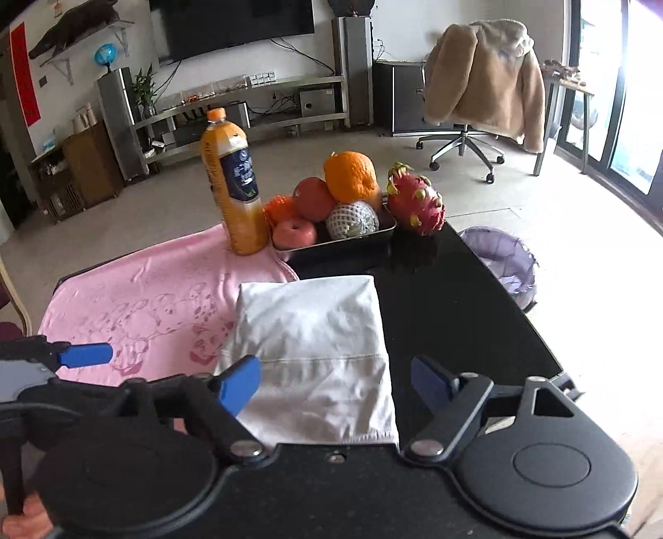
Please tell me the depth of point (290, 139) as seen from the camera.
About 228.3 cm.
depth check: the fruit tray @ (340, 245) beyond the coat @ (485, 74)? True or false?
False
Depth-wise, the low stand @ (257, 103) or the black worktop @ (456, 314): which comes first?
The black worktop.
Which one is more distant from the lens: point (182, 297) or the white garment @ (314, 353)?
Point (182, 297), I'd say.
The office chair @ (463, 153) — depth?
The office chair @ (463, 153) sits about 189.5 cm away.
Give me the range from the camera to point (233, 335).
Depth: 40.2 cm.
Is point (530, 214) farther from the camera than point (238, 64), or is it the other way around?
The more distant is point (238, 64).
